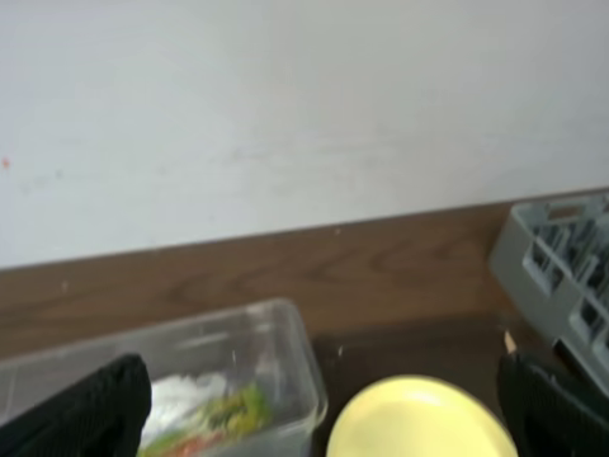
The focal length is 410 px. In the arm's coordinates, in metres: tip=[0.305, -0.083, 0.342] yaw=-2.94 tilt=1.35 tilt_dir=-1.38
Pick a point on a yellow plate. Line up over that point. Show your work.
Yellow plate: pixel (412, 418)
Going straight down, the gripper lands: below the picture
Error right in the picture ≈ 0.116 m
Error up in the picture ≈ 0.161 m
Picture right, in the arm's axes = (cos(yaw), sin(yaw)) = (cos(-2.94), sin(-2.94)) = (-0.980, -0.200)
Picture up, in the arm's axes = (-sin(yaw), cos(yaw)) = (0.200, -0.980)
Move = error right × picture right + error up × picture up = 0.116 × (-0.980, -0.200) + 0.161 × (0.200, -0.980) = (-0.081, -0.181) m
New position = tip + move = (0.305, -0.083) + (-0.081, -0.181) = (0.224, -0.264) m
Distance to move = √((-0.081)² + (-0.181)²) = 0.198 m
Lined up before moving (within 0.02 m)? 0.198 ≥ 0.02, so no
